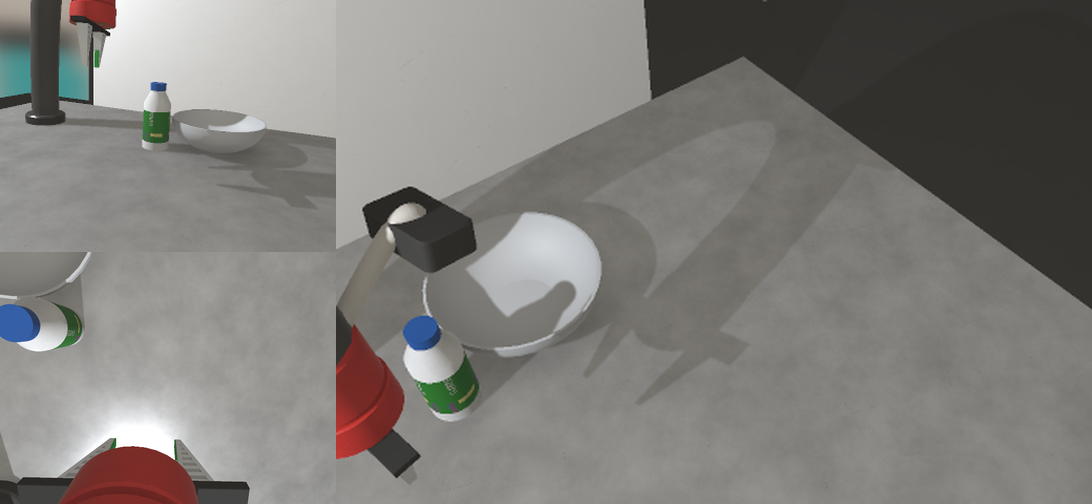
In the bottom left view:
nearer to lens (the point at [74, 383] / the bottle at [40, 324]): the bottle at [40, 324]
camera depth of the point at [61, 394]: 31 cm
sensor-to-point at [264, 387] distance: 35 cm
